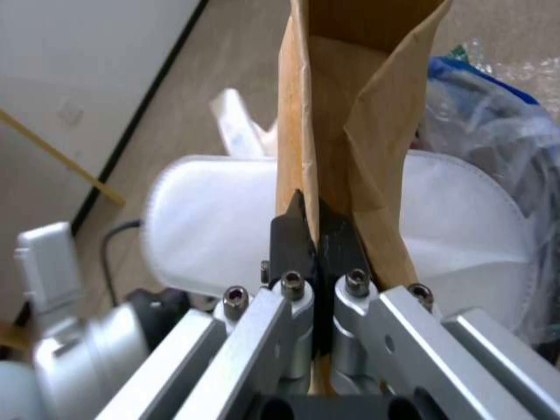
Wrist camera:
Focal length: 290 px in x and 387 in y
Estimate depth: pixel (136,32).
Options: 48.8 feet | 24.2 feet | 12.1 feet | 6.0 feet
Answer:
6.0 feet
How far back from the lens is pixel (207,249)?
Options: 0.3 feet | 0.7 feet | 0.2 feet | 0.1 feet
Answer:
0.7 feet
Can you tell how far pixel (46,60) is from the camera?
Options: 1.2 feet | 10.4 feet | 5.1 feet | 2.5 feet
Answer:
5.1 feet
How far apart, point to point, are pixel (50,133) and pixel (136,32)?
Options: 1.3 feet | 2.3 feet | 4.1 feet
Answer:
2.3 feet
Report the depth value at pixel (139,43).
Options: 2.9 feet | 12.8 feet | 1.4 feet | 6.1 feet
Answer:
6.1 feet
